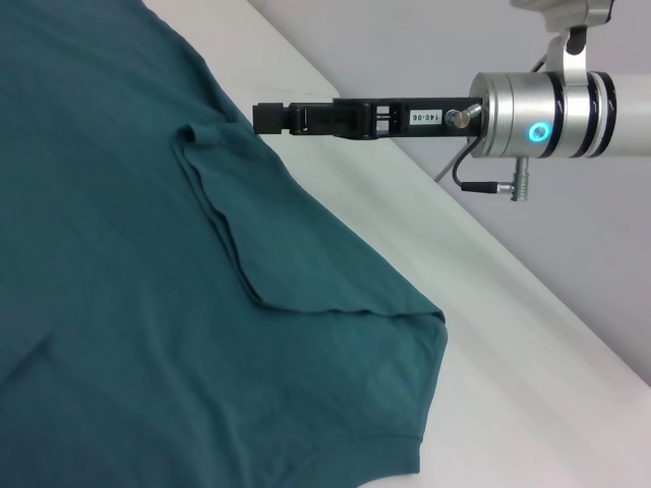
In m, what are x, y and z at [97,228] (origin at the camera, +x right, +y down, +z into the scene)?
(-0.121, -0.010, 0.342)

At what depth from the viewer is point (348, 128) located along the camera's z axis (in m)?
0.442

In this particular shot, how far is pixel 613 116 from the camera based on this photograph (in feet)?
1.378

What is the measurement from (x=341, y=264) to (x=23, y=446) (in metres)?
0.293

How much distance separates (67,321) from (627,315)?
0.688m

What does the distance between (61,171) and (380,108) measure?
0.695 ft

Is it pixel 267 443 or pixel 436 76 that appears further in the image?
pixel 436 76

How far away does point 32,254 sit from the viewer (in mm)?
299

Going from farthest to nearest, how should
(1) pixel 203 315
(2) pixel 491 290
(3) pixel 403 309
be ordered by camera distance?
(2) pixel 491 290, (3) pixel 403 309, (1) pixel 203 315

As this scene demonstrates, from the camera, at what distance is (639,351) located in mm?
764

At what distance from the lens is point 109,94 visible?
1.510 feet

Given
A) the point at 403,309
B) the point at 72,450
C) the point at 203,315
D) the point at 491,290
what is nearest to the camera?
the point at 72,450

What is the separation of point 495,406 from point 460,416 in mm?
56

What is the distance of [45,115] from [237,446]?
24.2 cm

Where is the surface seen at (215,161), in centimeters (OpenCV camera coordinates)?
(-8.1, -6.7, 48.5)

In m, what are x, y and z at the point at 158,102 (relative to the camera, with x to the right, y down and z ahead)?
(-0.129, -0.117, 0.501)

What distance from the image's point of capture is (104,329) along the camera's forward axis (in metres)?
0.292

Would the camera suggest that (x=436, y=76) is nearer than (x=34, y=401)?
No

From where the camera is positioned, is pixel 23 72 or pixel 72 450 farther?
pixel 23 72

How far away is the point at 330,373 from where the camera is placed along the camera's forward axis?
0.376m

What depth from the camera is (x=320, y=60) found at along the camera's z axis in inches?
35.96

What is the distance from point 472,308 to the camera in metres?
0.595

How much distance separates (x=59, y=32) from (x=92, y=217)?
0.218m
